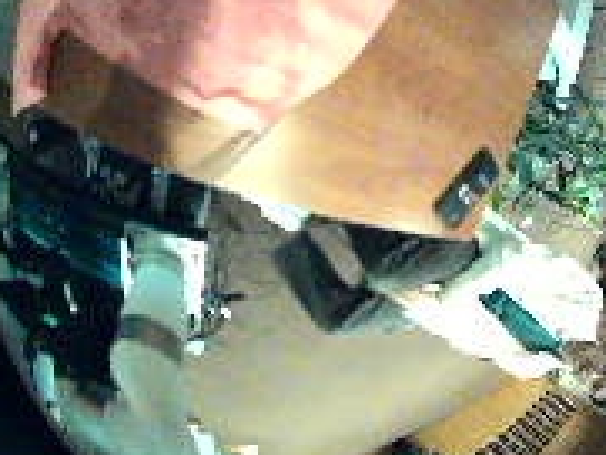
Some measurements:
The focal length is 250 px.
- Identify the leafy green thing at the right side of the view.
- It looks like a plant.
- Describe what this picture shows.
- A tilted, blurry wide-angle view shows a pink, cloth-like item on a brown tabletop with a small black object near its edge, with gripper hardware at the left and white material and green foliage at the right.
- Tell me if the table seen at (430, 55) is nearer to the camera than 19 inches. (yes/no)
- yes
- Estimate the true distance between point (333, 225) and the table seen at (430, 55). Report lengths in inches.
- The 3D distance between point (333, 225) and the table seen at (430, 55) comes to 35.6 inches.
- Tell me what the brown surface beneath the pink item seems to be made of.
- It seems to be made of wood.
